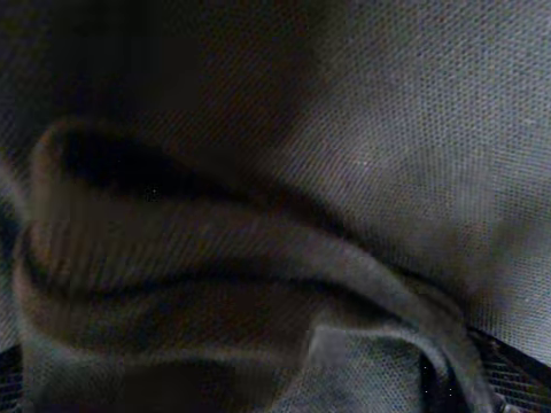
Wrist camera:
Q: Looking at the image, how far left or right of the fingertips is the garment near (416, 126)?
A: right: 0.027 m
